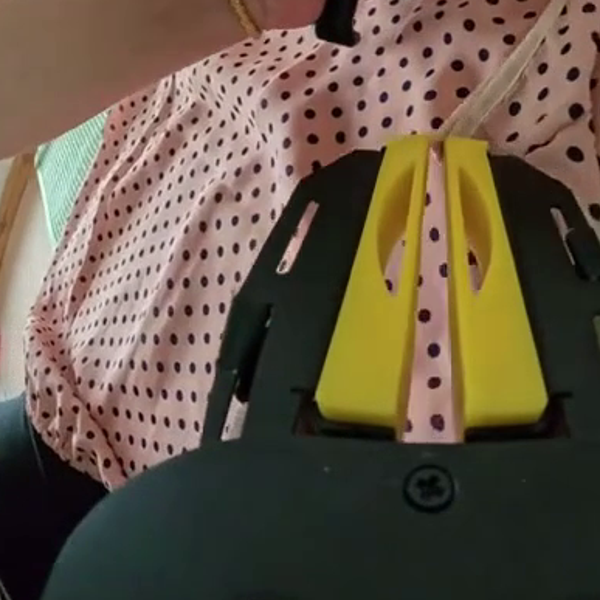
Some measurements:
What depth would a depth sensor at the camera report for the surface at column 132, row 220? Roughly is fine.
~425 mm
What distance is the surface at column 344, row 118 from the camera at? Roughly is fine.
~252 mm
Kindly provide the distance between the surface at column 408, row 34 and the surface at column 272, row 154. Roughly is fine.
~121 mm
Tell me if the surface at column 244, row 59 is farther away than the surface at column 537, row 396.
yes
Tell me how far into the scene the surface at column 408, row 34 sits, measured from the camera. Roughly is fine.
~224 mm
